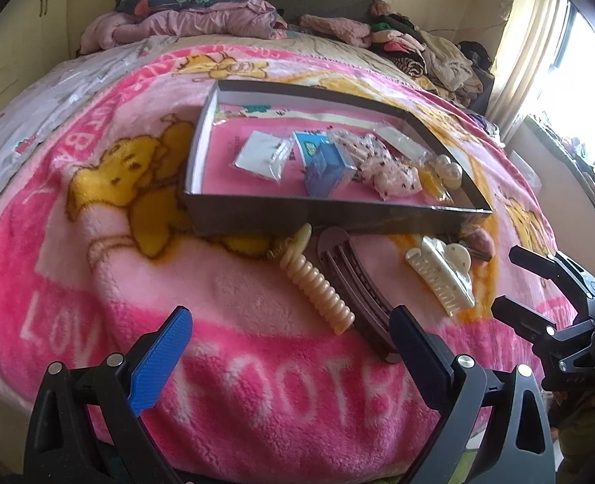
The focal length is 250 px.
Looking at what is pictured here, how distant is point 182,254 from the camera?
0.154m

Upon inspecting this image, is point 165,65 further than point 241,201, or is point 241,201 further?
point 165,65

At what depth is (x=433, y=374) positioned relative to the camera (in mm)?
67

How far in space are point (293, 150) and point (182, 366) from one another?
0.700 ft

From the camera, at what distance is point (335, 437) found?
117mm

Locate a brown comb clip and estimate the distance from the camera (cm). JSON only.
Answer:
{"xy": [359, 296], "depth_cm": 16.5}

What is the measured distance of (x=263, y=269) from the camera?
0.167m

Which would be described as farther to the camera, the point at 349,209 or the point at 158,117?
the point at 158,117

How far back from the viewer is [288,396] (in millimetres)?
124

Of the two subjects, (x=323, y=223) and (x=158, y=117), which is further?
(x=158, y=117)

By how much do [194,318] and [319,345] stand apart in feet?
0.261

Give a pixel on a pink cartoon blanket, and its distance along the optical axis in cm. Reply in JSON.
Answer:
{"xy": [218, 307], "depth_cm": 14.3}

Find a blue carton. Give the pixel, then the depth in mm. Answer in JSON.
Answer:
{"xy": [327, 174], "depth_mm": 179}

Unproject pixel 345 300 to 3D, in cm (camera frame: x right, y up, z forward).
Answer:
(3.3, -4.0, 16.3)

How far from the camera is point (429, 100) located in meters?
0.615

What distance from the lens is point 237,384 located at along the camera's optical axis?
0.383 feet

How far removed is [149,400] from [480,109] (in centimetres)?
216.4

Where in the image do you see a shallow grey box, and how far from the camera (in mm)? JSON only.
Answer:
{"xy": [329, 218], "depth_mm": 169}

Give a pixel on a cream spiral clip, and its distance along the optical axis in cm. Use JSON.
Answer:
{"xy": [316, 286], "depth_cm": 15.5}

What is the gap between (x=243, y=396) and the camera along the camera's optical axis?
11.4 centimetres

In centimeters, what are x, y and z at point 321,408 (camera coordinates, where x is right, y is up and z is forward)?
(1.5, -10.2, 12.5)

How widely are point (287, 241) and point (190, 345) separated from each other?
0.092 m
